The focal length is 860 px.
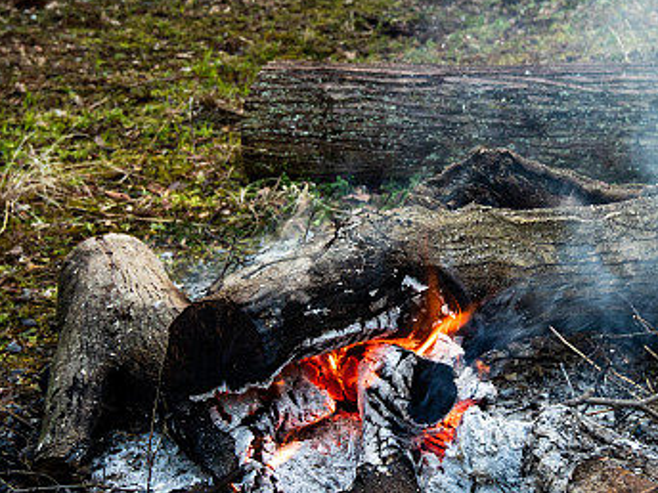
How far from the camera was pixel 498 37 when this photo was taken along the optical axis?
7.22 metres

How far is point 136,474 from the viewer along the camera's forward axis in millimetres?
3085

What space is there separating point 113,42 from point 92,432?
5.12 metres

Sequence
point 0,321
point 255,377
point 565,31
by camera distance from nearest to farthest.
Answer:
point 255,377 → point 0,321 → point 565,31

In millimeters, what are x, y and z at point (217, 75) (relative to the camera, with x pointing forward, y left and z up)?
(6918, 823, 1311)

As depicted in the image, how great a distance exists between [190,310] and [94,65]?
4.78 metres

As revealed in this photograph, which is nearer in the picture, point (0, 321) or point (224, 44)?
point (0, 321)

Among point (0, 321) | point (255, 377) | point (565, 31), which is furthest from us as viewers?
point (565, 31)

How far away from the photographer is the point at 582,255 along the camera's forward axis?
3.37 meters

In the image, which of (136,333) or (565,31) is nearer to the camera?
(136,333)

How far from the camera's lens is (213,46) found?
24.6 feet

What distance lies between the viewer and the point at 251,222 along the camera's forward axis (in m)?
4.92

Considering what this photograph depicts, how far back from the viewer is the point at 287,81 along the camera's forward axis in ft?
17.0

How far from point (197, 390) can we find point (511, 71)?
2.84 m

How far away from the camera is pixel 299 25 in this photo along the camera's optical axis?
25.6 ft

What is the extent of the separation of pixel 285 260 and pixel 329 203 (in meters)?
2.01

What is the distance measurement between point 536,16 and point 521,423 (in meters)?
5.46

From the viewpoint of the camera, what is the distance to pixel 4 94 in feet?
22.0

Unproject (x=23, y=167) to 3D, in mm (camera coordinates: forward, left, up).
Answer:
(5717, 1834, 479)

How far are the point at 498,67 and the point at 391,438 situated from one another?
2729mm

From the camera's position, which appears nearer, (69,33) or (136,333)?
(136,333)

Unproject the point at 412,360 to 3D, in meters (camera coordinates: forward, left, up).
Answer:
(3.11, -0.31, -0.42)

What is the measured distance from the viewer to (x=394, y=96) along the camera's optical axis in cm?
498
